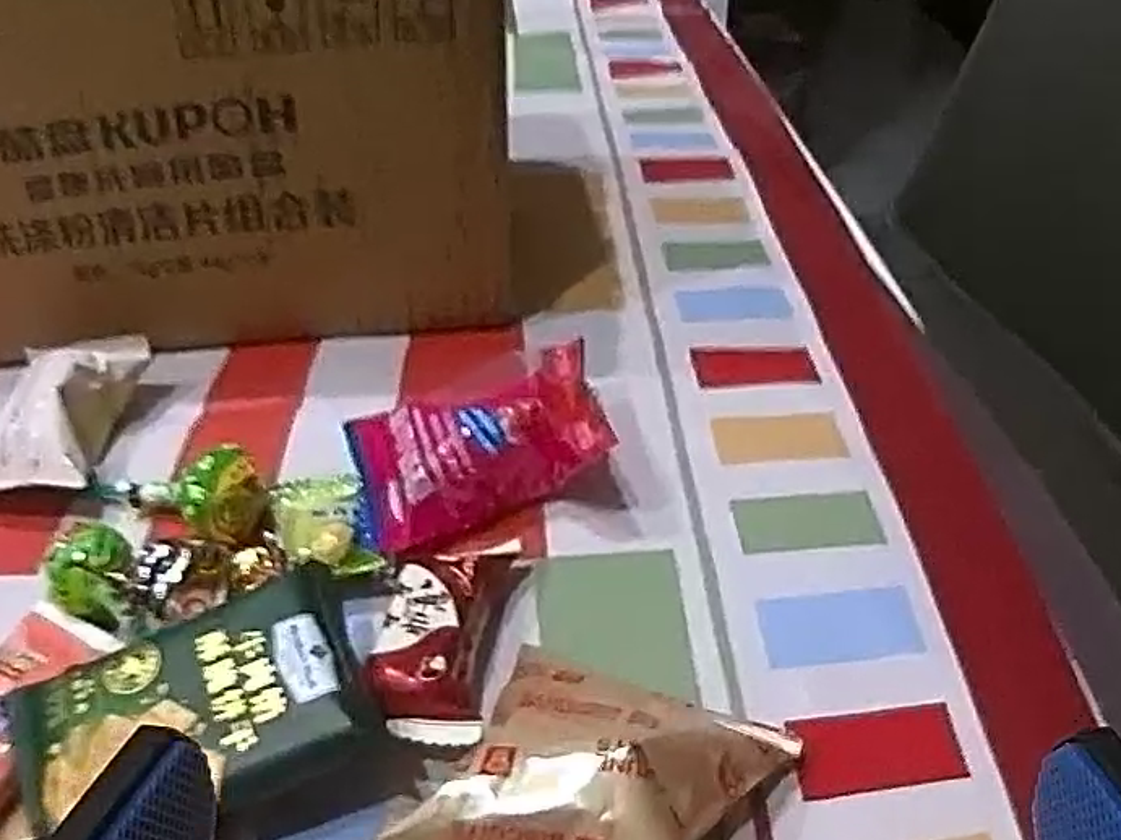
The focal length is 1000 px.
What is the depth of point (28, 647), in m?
0.220
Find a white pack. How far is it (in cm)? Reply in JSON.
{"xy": [68, 415], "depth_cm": 27.0}
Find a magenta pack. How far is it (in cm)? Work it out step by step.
Pixel: (482, 440)
Endpoints: (361, 496), (604, 410)
Span in pixels = √((604 − 361)² + (496 − 410)²) = 258 px
Physical span ≈ 7.0 cm
Depth = focal length × physical span / span in pixels = 1000 × 7.0 / 258 = 27.1 cm
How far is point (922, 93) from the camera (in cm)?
258.8
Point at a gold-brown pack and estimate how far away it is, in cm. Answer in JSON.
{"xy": [592, 813], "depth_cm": 16.7}
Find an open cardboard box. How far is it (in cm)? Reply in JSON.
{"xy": [190, 128], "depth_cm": 27.3}
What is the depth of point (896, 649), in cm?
24.2
